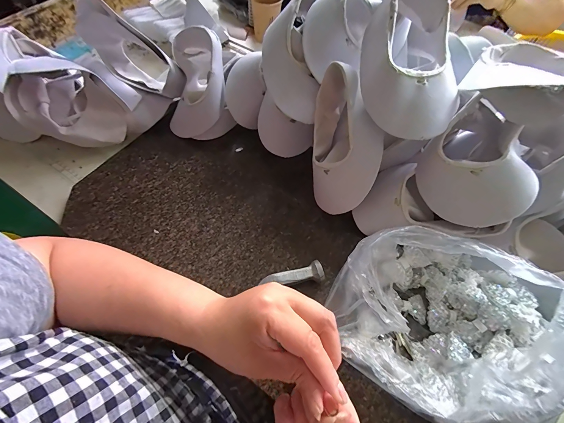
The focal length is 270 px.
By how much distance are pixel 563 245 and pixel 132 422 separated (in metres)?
0.48

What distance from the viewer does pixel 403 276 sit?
1.121 ft

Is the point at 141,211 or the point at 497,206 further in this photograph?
the point at 141,211

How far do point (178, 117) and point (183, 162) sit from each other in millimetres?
81

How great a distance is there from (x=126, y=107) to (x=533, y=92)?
55.0cm

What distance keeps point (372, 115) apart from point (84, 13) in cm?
42.7

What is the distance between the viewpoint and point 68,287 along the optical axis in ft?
0.83

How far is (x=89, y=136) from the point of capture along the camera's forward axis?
431mm

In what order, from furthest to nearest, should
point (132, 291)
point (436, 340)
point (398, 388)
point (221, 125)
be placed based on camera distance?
point (221, 125) > point (436, 340) > point (398, 388) > point (132, 291)

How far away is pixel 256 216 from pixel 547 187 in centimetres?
37.4

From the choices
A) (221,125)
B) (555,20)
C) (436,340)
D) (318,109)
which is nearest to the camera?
(436,340)

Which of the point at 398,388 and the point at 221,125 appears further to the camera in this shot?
the point at 221,125

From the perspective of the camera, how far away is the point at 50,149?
46.8 cm

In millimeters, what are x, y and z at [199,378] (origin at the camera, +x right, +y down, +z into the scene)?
(-99, 201, 322)

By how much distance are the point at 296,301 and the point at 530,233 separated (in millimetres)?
336

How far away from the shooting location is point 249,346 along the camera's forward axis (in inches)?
7.95

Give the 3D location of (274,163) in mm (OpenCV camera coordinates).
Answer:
(-12, -82, 452)

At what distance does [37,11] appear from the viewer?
0.51 meters

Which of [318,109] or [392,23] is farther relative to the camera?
[318,109]

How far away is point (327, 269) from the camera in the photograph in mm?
373

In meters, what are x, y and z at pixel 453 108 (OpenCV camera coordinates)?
(0.205, -0.123, 0.319)

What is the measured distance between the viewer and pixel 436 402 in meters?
0.27

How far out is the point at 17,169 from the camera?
1.458ft
